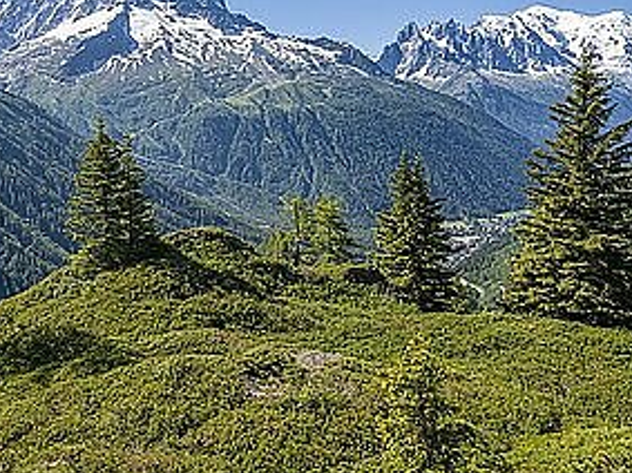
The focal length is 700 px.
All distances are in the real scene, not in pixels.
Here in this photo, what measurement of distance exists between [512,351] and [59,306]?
20529mm

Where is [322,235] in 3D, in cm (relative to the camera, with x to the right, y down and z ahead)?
(45, -29, 6815)

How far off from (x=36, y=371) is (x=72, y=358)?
1.41 meters

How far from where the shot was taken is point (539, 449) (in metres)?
15.9

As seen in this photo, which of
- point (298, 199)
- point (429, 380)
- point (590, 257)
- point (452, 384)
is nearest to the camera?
point (429, 380)

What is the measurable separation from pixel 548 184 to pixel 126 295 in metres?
23.6

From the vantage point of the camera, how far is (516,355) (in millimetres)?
29088

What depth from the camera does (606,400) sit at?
2375cm

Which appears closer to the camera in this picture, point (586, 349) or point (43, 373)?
point (43, 373)

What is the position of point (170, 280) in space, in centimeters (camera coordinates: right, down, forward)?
(-735, 212, 3516)

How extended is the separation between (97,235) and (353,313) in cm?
1531

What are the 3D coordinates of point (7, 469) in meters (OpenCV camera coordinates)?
(-7.13, 5.33, 16.29)

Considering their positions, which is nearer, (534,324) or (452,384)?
(452,384)

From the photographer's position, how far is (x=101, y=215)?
38.4 metres

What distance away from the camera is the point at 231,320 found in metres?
31.6

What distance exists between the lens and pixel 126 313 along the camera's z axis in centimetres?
3153

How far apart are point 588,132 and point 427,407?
29.0 meters

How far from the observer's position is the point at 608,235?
1516 inches

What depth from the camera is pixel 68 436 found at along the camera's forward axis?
19.0 m

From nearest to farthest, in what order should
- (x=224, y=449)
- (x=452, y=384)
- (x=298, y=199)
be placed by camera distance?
(x=224, y=449) < (x=452, y=384) < (x=298, y=199)

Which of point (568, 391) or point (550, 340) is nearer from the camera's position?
point (568, 391)

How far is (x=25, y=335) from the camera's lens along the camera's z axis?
2849 cm

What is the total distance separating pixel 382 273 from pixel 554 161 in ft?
45.4
